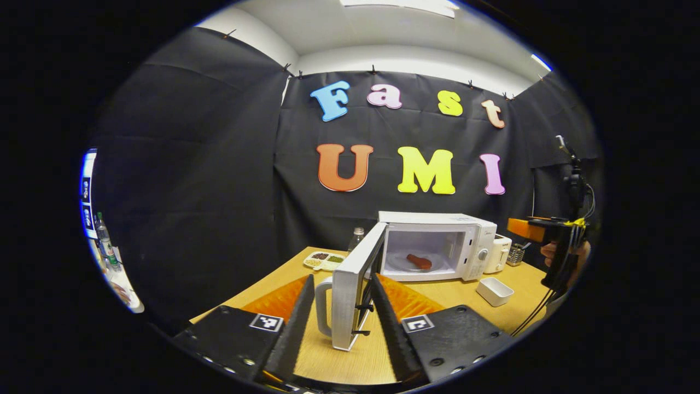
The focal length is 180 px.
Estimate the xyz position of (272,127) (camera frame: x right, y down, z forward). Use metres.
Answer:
(-0.415, -0.449, 0.819)

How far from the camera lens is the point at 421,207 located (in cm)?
89.5

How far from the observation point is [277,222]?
0.896m

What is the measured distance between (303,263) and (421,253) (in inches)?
19.10

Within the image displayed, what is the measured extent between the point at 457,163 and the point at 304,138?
90.9 cm

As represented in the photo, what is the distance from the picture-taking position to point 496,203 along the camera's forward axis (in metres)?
0.781

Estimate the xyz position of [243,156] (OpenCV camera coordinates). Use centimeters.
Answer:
(-49.3, -23.1, 69.4)

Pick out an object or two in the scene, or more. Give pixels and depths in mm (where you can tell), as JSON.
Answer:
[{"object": "white microwave", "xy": [437, 221], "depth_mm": 471}, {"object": "bottle", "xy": [356, 238]}]

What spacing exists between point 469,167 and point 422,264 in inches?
28.22

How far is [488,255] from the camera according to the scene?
409 mm

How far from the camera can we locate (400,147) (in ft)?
3.034

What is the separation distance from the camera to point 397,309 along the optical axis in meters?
0.083

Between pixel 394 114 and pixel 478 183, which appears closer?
pixel 478 183

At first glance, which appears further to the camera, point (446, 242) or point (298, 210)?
point (298, 210)

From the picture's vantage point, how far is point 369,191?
92.2 cm

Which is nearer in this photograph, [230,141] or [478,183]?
[230,141]

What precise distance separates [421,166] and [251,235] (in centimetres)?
99.3

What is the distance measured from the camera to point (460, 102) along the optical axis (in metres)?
0.847
